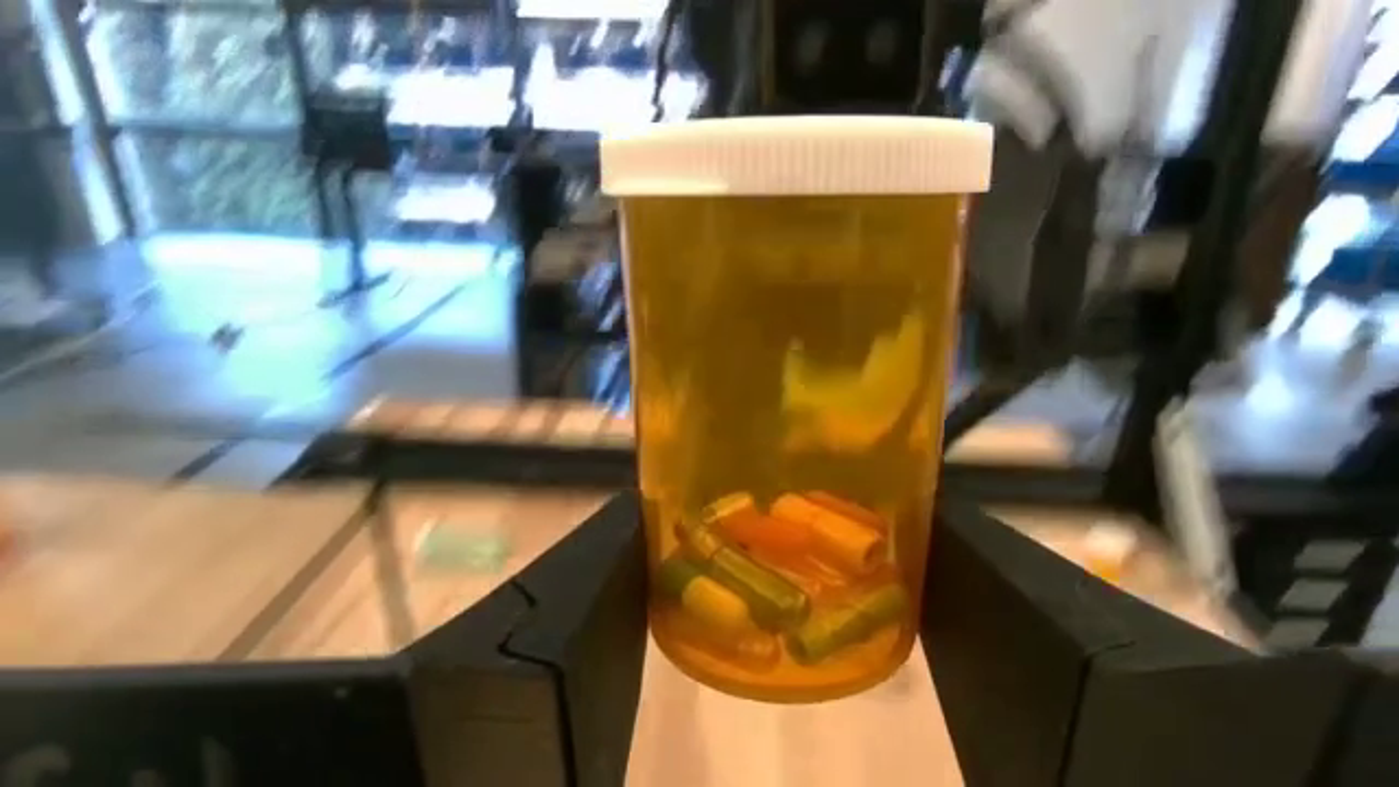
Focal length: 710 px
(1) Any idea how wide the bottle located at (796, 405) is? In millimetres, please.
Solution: Approximately 39 mm.
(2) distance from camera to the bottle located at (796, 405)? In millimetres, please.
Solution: 80 mm.
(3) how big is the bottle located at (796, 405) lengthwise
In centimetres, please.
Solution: 7.0 cm.
